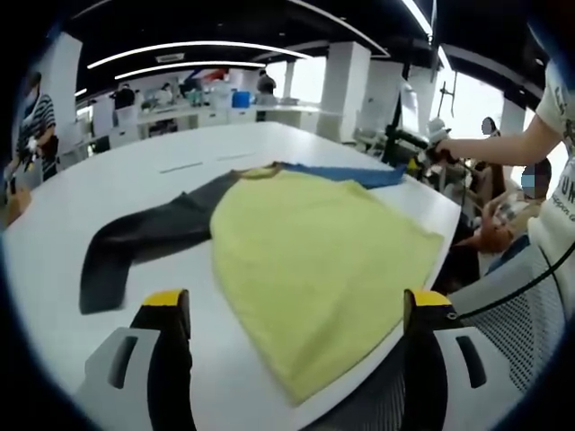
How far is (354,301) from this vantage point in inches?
7.58

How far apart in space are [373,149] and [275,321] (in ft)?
9.67

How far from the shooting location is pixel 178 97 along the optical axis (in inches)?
148.16

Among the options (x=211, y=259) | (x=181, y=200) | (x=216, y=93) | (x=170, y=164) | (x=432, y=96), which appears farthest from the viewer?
(x=432, y=96)

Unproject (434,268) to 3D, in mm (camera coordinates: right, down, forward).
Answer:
(224, 89, 239)

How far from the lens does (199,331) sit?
14.3cm

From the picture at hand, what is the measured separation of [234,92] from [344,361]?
270.3cm

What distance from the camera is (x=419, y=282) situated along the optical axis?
0.21m

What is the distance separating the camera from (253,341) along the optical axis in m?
0.14

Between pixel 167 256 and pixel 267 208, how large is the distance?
0.18 meters

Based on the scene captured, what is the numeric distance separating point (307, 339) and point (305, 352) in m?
0.01

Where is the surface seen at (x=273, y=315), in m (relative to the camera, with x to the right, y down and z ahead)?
(-0.022, 0.103, 0.171)

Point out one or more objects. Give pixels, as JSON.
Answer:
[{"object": "white table", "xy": [54, 251]}, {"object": "mesh chair", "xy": [521, 314]}]

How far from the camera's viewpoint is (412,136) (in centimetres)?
62.9

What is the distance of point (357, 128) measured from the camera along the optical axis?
10.350 feet

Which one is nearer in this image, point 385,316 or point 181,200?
point 385,316

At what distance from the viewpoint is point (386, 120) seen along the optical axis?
11.931 ft

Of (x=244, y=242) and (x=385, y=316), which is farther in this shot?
(x=244, y=242)
